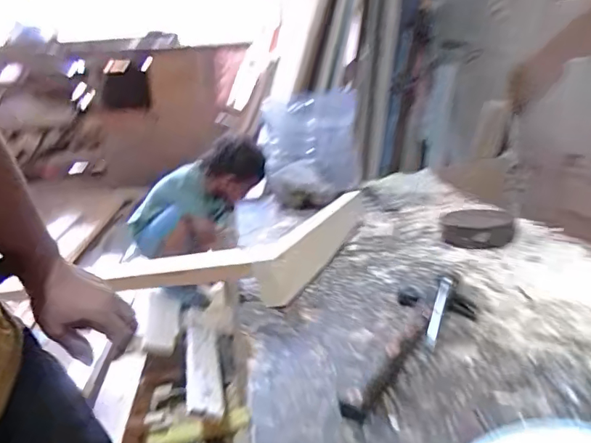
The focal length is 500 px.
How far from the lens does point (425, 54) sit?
2000mm

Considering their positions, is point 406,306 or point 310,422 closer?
point 310,422

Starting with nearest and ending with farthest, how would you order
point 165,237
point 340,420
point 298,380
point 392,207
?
point 340,420 → point 298,380 → point 392,207 → point 165,237

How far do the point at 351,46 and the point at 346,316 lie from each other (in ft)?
7.668

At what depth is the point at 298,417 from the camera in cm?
46.2

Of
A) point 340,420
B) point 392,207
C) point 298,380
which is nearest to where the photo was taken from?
point 340,420

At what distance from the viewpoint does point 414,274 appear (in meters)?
0.792

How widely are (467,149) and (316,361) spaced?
1.601 m

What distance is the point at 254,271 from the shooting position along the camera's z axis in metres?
0.710

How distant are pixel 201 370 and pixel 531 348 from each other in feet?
3.070

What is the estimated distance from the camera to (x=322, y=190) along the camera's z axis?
1.247 meters

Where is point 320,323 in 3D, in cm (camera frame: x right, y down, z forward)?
(3.3, 13.4, 65.7)

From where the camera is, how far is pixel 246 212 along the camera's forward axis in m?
1.342

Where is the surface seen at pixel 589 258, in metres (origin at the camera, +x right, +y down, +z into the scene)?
(0.458, 0.057, 0.783)

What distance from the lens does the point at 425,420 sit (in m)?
0.445

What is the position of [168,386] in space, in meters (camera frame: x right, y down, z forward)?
(-0.400, 0.519, 1.573)

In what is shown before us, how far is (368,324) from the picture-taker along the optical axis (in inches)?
24.85

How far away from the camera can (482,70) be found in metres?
1.722

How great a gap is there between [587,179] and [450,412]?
1.038 metres

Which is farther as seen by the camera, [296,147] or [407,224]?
[296,147]

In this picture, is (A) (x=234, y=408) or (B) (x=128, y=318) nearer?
(B) (x=128, y=318)

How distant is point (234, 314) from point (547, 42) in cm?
126.8

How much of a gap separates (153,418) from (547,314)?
1.176 meters
